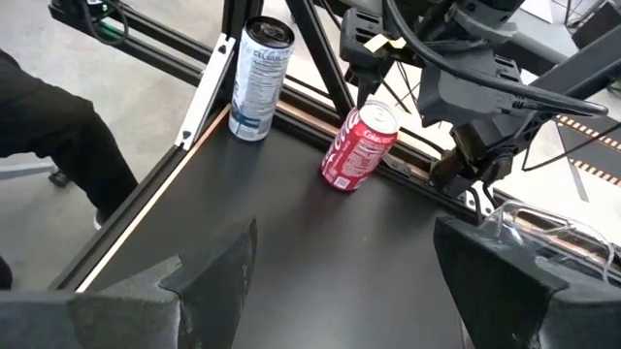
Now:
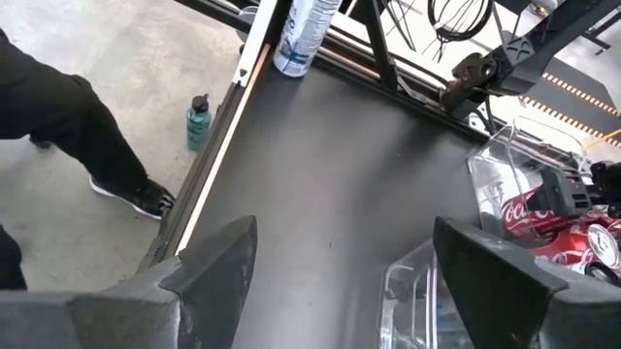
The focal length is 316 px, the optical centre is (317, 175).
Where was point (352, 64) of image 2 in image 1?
[323, 128]
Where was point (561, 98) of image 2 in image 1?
[620, 162]
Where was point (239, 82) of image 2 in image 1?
[181, 145]
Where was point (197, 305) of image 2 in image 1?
on the gripper
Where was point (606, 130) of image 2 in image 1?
out of view
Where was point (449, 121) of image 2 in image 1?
[440, 198]
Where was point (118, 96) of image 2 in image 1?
[140, 140]
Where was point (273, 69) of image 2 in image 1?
[226, 132]
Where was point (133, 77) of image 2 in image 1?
[157, 123]
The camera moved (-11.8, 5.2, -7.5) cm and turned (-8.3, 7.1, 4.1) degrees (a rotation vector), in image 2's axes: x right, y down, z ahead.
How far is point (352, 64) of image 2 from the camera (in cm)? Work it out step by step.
Same point in image 1: (323, 128)
Lens distortion: small
Without the rotation = (323, 128) rotated by (8.3, -7.1, -4.1) degrees = (278, 80)
Disparity in x = 278 - 352 = -74 px
Pixels from centre = 278 - 317 = -39 px
Depth = (focal length × move right - pixels from centre × move ahead) / disparity = (316 × (-11.8) - (-39) × (-7.5)) / (-74) = (-3728.8 - 292.5) / (-74) = -4021.3 / (-74) = 54.3 cm
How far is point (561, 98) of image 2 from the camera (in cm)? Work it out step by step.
Same point in image 1: (620, 162)
Lens distortion: small
Without the rotation = (620, 162) rotated by (8.3, -7.1, -4.1) degrees = (554, 100)
Disparity in x = 554 - 561 = -7 px, too small to triangulate
Depth by eye ≈ 287.3 cm
